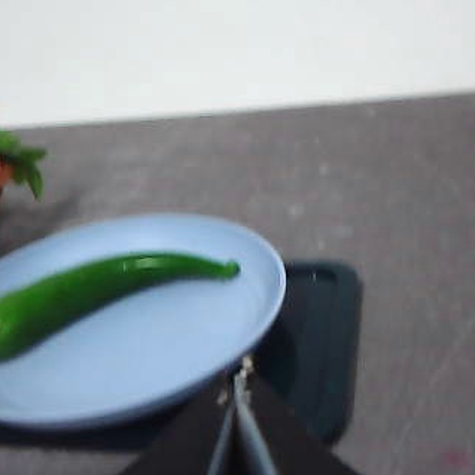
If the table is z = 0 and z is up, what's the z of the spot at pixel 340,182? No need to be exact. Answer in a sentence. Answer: It's 0 cm up.
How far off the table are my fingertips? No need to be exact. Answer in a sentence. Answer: I'd estimate 14 cm.
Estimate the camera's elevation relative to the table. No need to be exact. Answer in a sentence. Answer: It's 22 cm up.
